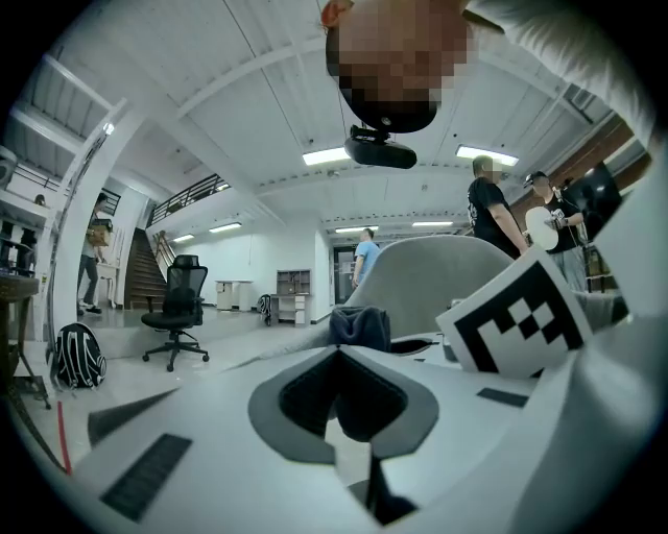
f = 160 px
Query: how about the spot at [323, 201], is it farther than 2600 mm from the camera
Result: yep
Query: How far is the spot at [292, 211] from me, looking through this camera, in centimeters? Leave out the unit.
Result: 389.3
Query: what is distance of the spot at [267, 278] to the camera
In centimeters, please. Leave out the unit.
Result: 370.6
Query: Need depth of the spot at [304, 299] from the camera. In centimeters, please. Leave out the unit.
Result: 319.7
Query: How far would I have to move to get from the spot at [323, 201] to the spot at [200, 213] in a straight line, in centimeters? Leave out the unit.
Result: 325.5
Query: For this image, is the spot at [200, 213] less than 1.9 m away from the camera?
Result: nope
